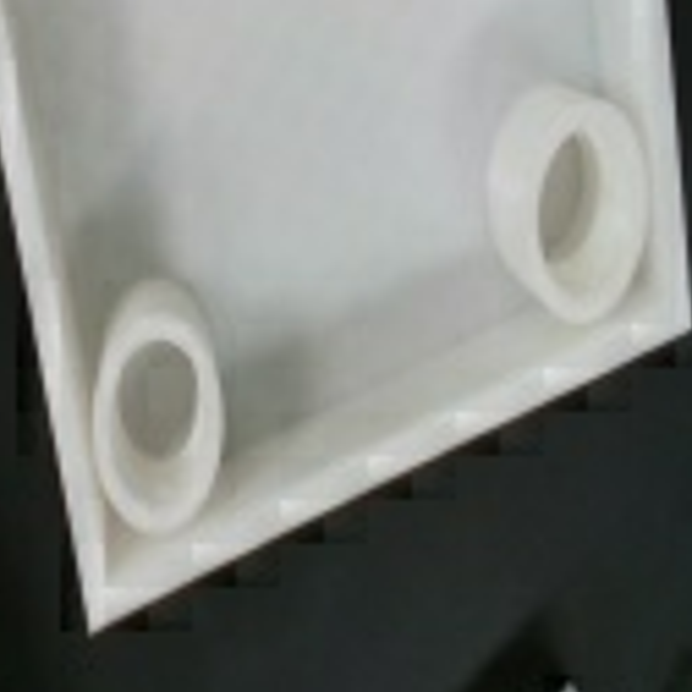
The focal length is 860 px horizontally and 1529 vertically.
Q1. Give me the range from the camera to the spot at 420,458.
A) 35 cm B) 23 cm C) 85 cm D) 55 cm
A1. B) 23 cm

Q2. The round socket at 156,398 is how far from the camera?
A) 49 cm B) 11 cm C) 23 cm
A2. C) 23 cm

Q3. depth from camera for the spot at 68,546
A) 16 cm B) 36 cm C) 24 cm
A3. C) 24 cm

